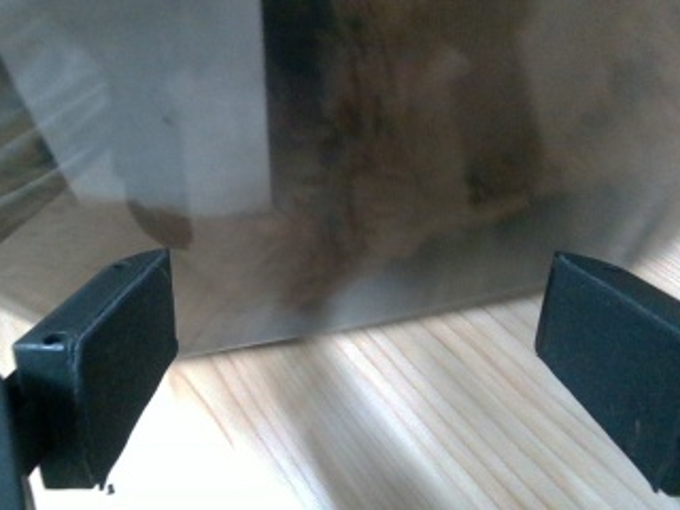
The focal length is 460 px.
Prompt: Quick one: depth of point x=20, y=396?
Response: 0.06 m.

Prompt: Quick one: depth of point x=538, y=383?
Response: 0.13 m.

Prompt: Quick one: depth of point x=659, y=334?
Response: 0.07 m.

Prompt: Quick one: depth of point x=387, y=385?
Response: 0.13 m.

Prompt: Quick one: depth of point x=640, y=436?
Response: 0.07 m.

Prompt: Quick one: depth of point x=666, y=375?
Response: 0.07 m.

